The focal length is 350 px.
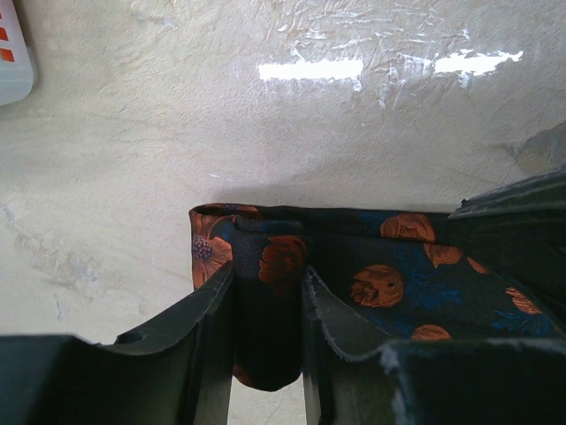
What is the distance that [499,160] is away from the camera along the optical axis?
131mm

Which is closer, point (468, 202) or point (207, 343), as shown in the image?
point (207, 343)

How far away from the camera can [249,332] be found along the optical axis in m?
0.121

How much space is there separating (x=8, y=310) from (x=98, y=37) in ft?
0.825

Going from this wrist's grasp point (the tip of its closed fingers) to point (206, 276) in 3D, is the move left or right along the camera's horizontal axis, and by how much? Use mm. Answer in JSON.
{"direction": "left", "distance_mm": 28}

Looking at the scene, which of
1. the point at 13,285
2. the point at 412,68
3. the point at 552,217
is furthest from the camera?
the point at 13,285

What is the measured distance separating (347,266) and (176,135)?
11.0 cm

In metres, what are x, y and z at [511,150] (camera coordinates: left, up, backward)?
(-0.084, 0.024, -0.129)

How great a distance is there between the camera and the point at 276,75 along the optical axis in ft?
0.501

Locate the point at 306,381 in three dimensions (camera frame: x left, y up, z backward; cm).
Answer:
(-0.5, -4.9, -10.1)

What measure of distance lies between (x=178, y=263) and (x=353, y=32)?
15.4cm

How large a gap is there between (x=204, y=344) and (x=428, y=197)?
0.108 metres

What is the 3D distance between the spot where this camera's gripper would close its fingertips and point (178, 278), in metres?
0.086

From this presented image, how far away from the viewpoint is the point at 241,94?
16.1 cm

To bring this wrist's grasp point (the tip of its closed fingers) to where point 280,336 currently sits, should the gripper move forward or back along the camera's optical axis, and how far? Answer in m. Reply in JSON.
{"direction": "back", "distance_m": 0.028}

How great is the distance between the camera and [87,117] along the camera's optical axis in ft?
0.654

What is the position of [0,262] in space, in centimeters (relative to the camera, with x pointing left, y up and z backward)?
(23.4, -3.8, -27.6)

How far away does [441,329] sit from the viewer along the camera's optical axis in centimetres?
14.5

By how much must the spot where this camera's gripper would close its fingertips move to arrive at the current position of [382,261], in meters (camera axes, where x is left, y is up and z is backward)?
(-0.049, 0.004, 0.000)

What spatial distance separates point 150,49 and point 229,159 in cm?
6.8

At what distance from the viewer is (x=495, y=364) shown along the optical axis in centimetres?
3.2

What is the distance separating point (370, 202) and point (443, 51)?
2.55 inches

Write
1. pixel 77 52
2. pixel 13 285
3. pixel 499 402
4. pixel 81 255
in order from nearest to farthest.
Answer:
pixel 499 402 < pixel 77 52 < pixel 81 255 < pixel 13 285

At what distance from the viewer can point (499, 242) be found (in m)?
0.087

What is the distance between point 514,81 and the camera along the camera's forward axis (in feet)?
0.401

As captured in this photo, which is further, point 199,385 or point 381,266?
point 381,266
